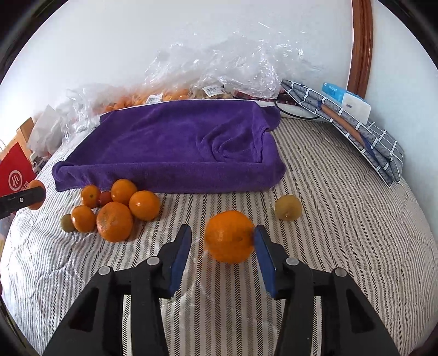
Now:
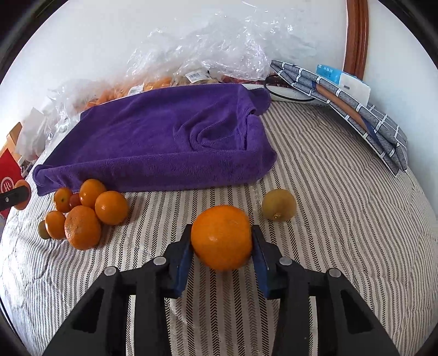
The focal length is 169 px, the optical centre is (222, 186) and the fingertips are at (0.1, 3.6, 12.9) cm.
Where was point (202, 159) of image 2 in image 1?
[225, 169]
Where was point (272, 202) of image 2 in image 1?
[282, 205]
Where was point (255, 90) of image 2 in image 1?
[267, 108]
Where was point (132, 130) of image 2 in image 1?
[156, 137]
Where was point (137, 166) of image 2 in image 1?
[171, 171]
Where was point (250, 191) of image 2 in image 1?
[264, 196]
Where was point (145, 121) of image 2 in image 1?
[168, 130]
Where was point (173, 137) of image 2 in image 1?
[197, 148]
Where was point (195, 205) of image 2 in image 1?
[219, 206]
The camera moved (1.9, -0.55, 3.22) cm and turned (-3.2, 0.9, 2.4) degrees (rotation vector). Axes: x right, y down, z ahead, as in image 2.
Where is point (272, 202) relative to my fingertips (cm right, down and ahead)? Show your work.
Same point in image 1: (282, 205)
Lens distortion: too large to triangulate
Estimated depth ≈ 12.2 cm
Right of the camera = (x − centre x) × depth ÷ focal length = (272 − 222) × 12.2 ÷ 169 = 3.6 cm
Down from the camera = (y − centre y) × depth ÷ focal length = (202 − 186) × 12.2 ÷ 169 = 1.2 cm
From the fingertips = (right, down, depth) − fingertips = (3.6, 1.2, 12.2) − (0.1, 3.6, 12.9) = (3.5, -2.4, -0.7) cm
Would the fingertips close on that exact spot? no
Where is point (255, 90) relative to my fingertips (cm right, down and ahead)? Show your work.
Same point in image 1: (267, 108)
Lens distortion: too large to triangulate
Estimated depth ≈ 25.4 cm
Right of the camera ≈ 5.8 cm
Down from the camera ≈ -16.6 cm
From the fingertips = (right, down, depth) − fingertips = (5.8, -16.6, 25.4) − (0.1, 3.6, 12.9) = (5.7, -20.2, 12.5) cm
Would the fingertips close on that exact spot? no
